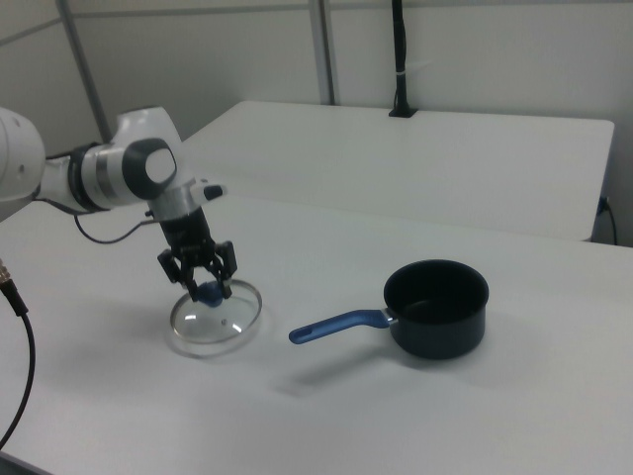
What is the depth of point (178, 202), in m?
0.972
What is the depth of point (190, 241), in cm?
100.3
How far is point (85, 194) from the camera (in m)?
0.885
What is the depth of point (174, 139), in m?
0.958
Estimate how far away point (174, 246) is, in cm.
101.0
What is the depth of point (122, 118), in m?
0.920
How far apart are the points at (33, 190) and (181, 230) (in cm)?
31.3
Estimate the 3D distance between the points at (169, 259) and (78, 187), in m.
0.233
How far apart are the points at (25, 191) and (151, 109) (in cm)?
28.9
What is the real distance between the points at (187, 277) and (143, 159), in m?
0.271
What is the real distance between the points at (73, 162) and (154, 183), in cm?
12.5
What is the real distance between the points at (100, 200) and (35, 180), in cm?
19.9
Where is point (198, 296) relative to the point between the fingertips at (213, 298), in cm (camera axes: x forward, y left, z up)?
1.0, 2.9, 0.3
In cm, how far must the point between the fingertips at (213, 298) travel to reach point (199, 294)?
3.1
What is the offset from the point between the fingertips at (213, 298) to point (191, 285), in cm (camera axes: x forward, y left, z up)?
-0.6, 3.8, 2.4
